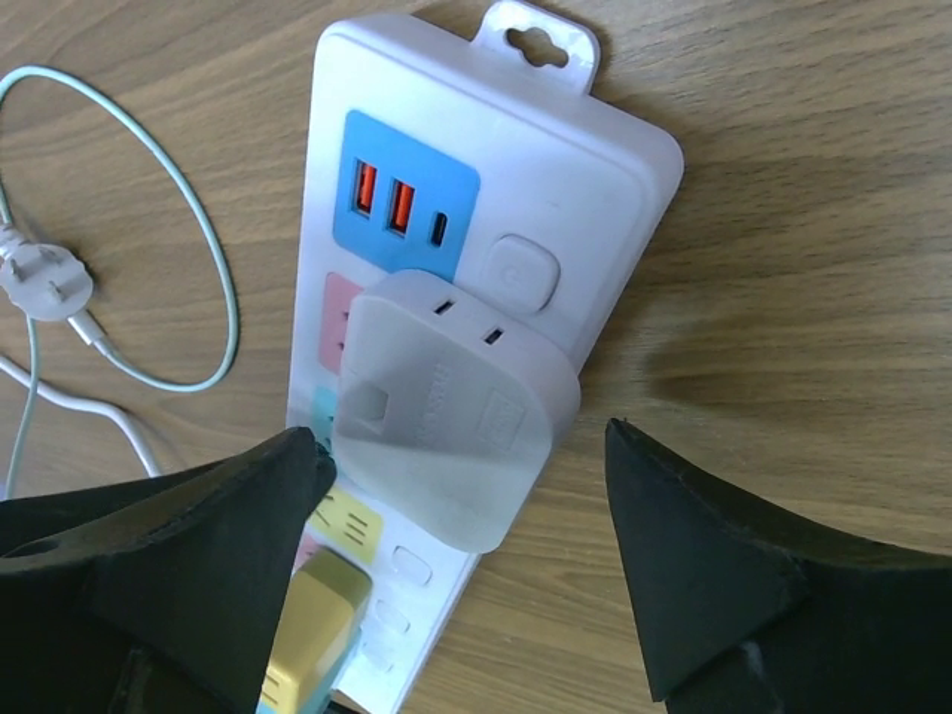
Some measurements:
Horizontal direction the yellow plug near [305, 625] must be moved in the image to align with the gripper: right.
As viewed by the camera, the gripper fingers sit, relative to the long white power strip near [595, 194], on the left.
The gripper backs away from the loose white plug near [45, 283] by moving to the right.
